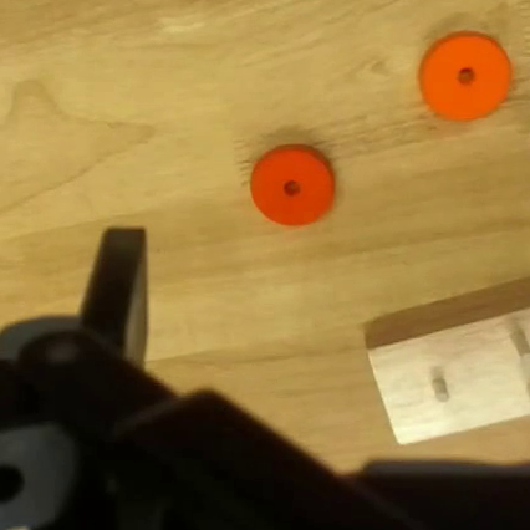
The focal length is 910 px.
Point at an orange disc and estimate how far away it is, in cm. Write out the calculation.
Position in the image: (465, 72)
Endpoints: (419, 76), (510, 76)
Apparent size = 510 - 419 = 91 px
True size ≈ 3.8 cm
Distance from the camera = focal length · true size / apparent size = 910 · 3.8 / 91 = 38.0 cm
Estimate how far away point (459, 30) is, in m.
0.387
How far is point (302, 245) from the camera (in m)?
0.424
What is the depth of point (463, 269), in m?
0.421
